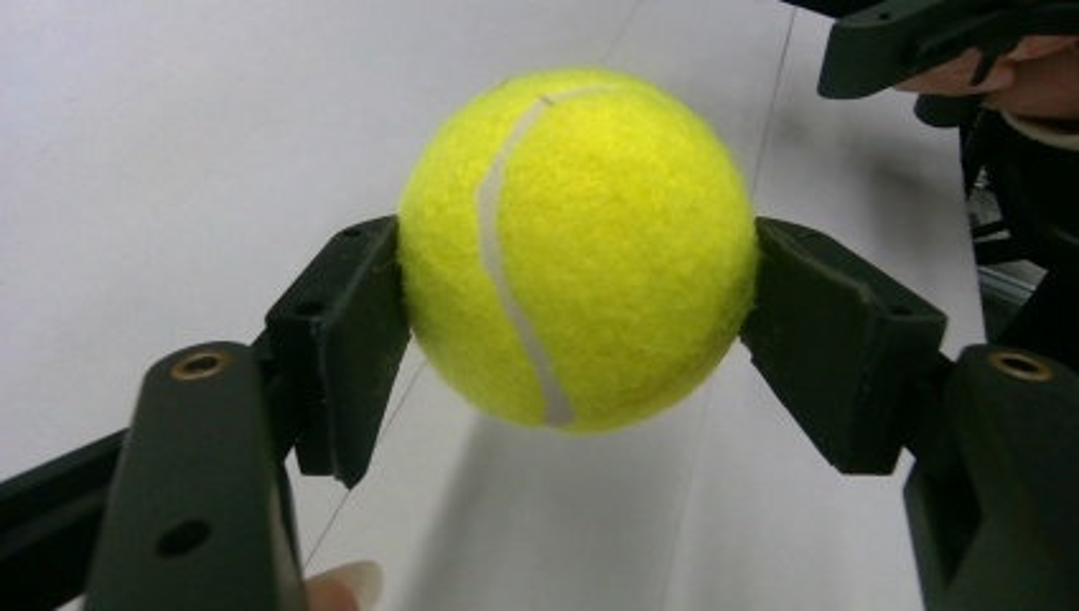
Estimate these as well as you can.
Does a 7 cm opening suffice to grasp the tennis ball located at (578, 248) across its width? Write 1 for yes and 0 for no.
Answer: 1
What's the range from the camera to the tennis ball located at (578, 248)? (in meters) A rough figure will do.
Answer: 0.07 m
